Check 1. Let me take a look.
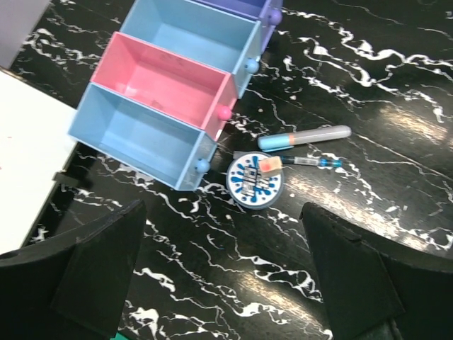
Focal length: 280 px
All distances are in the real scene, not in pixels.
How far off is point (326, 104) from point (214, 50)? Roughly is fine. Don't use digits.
one hundred eighty-two millimetres
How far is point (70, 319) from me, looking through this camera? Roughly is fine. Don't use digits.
eighty millimetres
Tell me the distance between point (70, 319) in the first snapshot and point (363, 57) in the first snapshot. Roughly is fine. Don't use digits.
four hundred thirty-five millimetres
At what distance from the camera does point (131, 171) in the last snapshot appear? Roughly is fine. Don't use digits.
four hundred three millimetres
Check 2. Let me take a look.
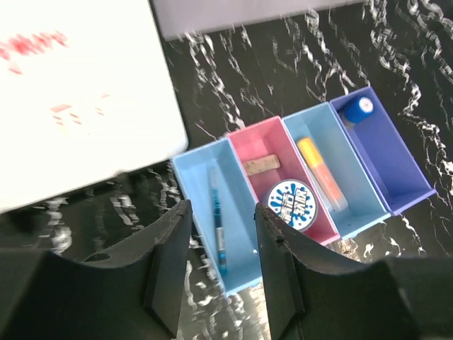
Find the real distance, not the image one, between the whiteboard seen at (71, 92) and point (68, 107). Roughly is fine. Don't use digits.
seventeen millimetres
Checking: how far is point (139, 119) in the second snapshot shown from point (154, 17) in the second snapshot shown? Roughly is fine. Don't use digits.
one hundred thirteen millimetres
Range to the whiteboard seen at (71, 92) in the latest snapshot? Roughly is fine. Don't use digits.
two hundred ninety-six millimetres
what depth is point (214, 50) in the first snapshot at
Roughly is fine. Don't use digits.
four hundred ten millimetres
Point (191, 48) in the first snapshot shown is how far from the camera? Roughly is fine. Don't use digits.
four hundred sixteen millimetres
